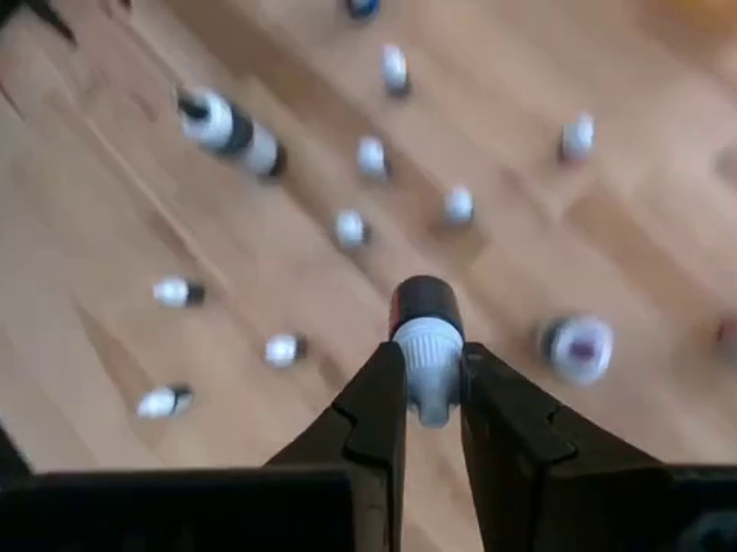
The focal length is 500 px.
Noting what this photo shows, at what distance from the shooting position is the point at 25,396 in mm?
428

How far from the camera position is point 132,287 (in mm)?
413

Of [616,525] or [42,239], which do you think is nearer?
[616,525]

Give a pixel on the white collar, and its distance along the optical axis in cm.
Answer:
(424, 368), 10.2 cm

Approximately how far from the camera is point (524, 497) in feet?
0.210

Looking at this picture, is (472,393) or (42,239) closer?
(472,393)

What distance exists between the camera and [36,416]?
0.423 metres

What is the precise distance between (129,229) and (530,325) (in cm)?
32.8

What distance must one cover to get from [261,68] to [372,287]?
200 mm

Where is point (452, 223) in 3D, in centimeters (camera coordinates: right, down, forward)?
(6.1, -3.8, 35.8)

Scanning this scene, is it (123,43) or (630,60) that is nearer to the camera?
(630,60)

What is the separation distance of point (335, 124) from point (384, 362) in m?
0.321

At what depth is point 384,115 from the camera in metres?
0.376

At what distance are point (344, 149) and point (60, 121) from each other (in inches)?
10.33

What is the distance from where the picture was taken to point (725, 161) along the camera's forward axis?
0.319m

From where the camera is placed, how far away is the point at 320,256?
0.379m

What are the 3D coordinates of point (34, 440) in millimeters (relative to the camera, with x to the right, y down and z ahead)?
(-278, 138, 421)

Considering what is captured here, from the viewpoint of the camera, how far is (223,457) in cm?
38.4
